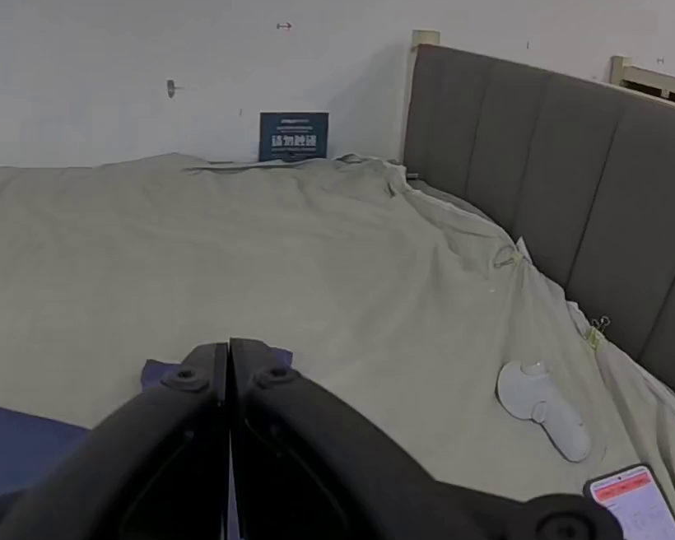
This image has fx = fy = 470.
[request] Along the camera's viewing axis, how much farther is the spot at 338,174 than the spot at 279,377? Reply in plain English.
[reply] Roughly 95.0 cm farther from the camera.
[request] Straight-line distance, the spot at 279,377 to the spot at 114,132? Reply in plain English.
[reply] My estimate is 110.4 cm.
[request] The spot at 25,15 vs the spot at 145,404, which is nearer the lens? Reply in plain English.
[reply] The spot at 145,404 is nearer.
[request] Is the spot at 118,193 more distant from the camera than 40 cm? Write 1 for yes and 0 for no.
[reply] 1
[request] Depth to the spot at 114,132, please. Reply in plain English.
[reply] Somewhere near 100.3 cm.
